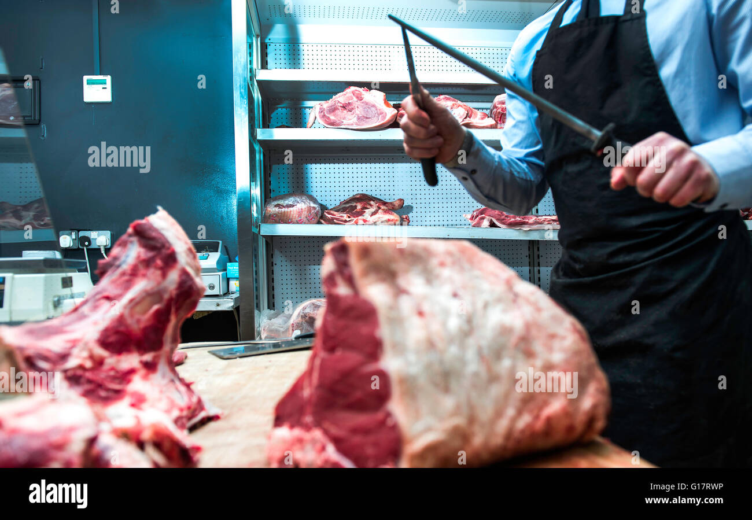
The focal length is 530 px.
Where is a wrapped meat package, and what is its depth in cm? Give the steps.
Location: (292, 210)
Edge pixels: (264, 210), (320, 208)
Size in pixels = sqrt((320 - 264)^2 + (210 - 208)^2) = 56 px
Actual size ≈ 16.0 cm
Depth = focal length * actual size / size in pixels = 530 * 16.0 / 56 = 151.4 cm
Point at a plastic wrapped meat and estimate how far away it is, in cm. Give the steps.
Location: (293, 321)
Edge pixels: (261, 336), (325, 304)
Size in pixels = sqrt((325 - 261)^2 + (336 - 304)^2) = 72 px
Actual size ≈ 19.9 cm
Depth = focal length * actual size / size in pixels = 530 * 19.9 / 72 = 146.5 cm
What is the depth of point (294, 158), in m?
1.753
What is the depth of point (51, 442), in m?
0.382
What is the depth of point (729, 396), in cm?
69.7
